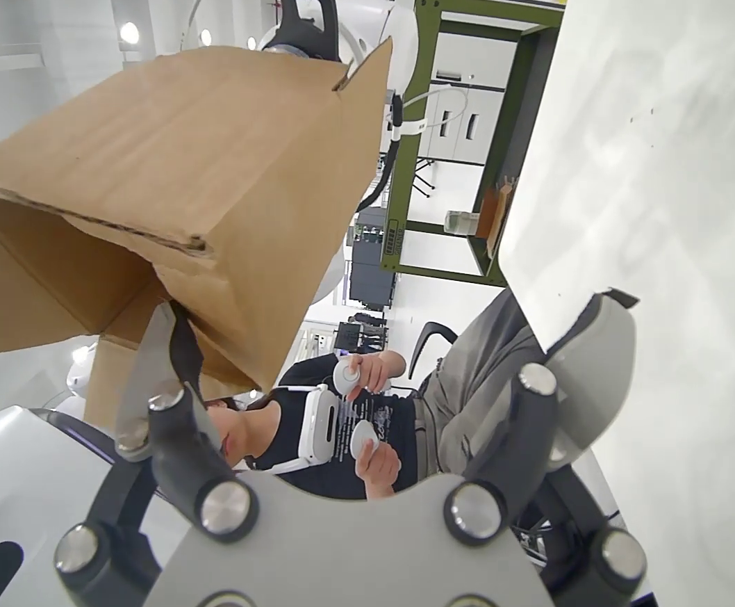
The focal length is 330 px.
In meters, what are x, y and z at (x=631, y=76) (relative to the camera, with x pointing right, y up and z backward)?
(0.219, 0.187, -0.240)

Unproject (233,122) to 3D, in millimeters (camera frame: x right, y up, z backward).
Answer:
(-41, 55, -94)

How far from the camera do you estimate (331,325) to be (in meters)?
4.570

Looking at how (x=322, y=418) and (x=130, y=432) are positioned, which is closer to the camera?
(x=130, y=432)

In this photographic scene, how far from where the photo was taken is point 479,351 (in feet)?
2.317

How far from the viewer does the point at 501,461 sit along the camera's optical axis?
6.7 centimetres

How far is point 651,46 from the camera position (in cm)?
21.5

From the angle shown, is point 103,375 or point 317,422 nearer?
point 103,375

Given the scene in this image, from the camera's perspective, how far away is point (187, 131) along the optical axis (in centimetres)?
8.9

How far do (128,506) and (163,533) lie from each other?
0.999ft

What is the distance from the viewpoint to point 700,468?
18.2cm

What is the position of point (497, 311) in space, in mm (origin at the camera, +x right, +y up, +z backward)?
(268, -14, -687)

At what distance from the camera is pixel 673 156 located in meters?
0.204

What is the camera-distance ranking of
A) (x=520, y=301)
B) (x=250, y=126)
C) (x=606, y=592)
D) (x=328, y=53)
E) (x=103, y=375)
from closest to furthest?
(x=606, y=592)
(x=250, y=126)
(x=103, y=375)
(x=328, y=53)
(x=520, y=301)

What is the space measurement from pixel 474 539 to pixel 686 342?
0.763 ft

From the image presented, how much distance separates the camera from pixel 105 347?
5.33 inches

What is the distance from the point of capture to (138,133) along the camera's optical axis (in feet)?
0.288

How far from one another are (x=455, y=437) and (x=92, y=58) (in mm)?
4623

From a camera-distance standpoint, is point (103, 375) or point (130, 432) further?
point (103, 375)

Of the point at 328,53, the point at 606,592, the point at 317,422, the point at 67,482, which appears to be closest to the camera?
the point at 606,592

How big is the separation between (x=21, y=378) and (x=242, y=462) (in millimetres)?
3937

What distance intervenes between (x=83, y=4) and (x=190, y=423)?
15.509ft

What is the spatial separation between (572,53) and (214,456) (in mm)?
474
